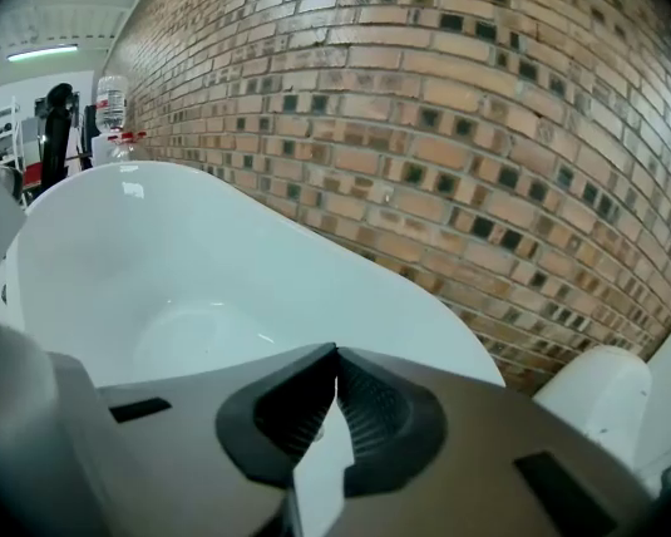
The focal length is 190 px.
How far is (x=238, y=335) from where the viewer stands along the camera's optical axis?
60.5 centimetres

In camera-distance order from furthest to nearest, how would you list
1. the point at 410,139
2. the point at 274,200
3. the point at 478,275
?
the point at 274,200 → the point at 478,275 → the point at 410,139

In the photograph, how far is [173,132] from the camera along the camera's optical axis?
2.006ft

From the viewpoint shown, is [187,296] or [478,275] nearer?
[478,275]

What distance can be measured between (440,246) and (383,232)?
0.459 ft

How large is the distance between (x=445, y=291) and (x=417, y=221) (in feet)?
0.652

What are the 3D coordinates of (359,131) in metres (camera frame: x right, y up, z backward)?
(0.053, 0.301, -0.353)

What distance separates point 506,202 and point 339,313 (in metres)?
0.474

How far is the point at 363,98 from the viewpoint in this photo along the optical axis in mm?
313

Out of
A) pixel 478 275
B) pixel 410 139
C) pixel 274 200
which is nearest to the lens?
pixel 410 139

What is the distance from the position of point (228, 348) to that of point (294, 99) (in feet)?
2.518

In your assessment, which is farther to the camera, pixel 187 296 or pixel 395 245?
pixel 187 296

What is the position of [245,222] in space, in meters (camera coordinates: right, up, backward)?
(-0.287, 0.142, -0.555)

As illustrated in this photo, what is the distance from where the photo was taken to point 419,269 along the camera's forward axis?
450mm

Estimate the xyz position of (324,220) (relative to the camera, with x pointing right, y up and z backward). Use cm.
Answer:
(-3.1, 13.1, -49.9)

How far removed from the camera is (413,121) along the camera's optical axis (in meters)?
0.301

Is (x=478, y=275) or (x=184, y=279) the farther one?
(x=184, y=279)

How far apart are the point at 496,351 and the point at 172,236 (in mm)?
1196

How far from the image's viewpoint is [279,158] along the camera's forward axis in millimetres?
467

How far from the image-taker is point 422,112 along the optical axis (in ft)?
0.933

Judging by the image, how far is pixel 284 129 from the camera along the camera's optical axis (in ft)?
1.374

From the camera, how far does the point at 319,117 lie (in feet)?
1.213

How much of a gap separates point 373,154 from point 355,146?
0.046 m
